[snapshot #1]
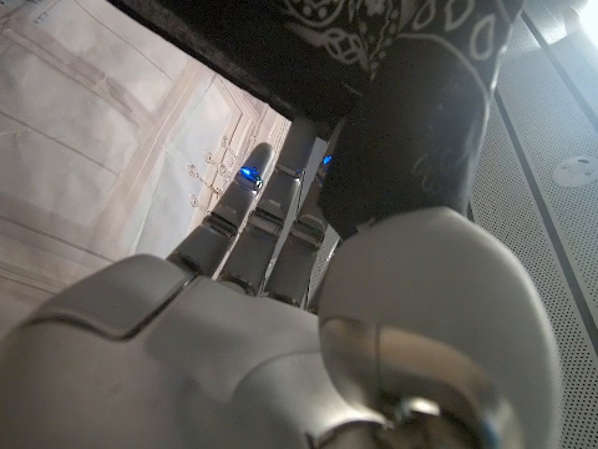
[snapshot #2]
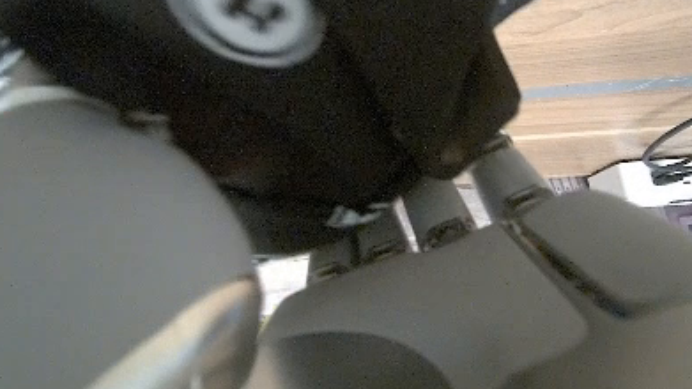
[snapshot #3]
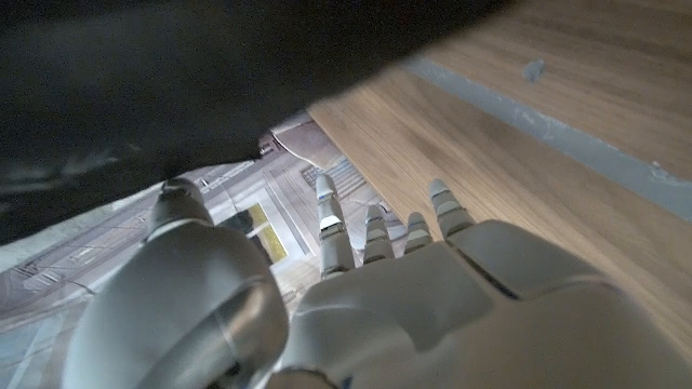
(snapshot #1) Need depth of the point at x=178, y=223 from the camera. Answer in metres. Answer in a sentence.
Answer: I'd estimate 0.440 meters.
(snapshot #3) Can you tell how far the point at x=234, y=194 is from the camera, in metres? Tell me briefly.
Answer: 0.592 meters, roughly.
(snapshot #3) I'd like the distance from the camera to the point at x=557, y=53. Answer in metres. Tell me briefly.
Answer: Around 0.159 meters.
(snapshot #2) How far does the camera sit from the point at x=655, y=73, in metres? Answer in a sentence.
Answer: The camera is 0.290 meters from the point at x=655, y=73.
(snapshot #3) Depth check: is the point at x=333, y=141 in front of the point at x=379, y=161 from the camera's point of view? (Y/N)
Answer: N
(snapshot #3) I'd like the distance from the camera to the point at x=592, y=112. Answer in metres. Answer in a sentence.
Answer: I'd say 0.156 meters.
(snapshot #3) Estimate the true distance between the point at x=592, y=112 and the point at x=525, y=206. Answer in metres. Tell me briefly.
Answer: Around 0.090 meters, point to point.
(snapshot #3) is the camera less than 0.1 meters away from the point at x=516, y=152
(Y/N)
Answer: N
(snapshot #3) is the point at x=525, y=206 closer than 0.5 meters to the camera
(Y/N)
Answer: Y
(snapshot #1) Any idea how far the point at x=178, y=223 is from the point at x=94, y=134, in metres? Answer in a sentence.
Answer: It's about 0.156 meters.
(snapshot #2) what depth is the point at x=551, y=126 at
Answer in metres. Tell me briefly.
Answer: Estimated at 0.377 meters.
